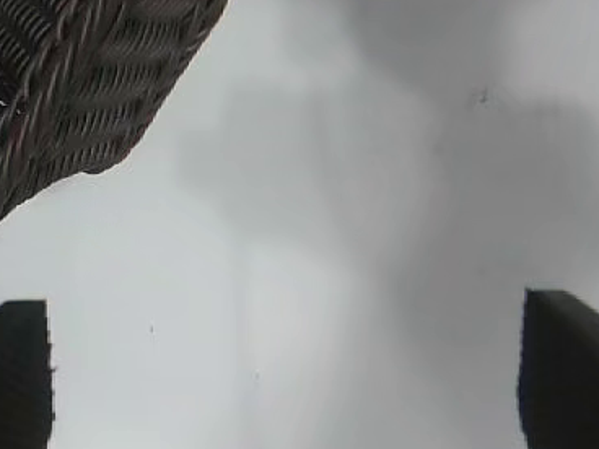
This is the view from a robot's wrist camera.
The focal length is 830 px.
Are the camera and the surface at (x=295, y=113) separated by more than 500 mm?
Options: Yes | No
No
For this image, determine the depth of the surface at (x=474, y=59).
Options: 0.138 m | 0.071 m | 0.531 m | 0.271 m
0.271 m
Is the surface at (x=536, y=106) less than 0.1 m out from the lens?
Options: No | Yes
No
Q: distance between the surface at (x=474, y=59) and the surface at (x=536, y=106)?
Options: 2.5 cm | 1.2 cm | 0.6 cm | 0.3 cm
2.5 cm
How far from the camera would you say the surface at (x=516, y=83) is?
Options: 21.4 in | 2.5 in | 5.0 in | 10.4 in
10.4 in
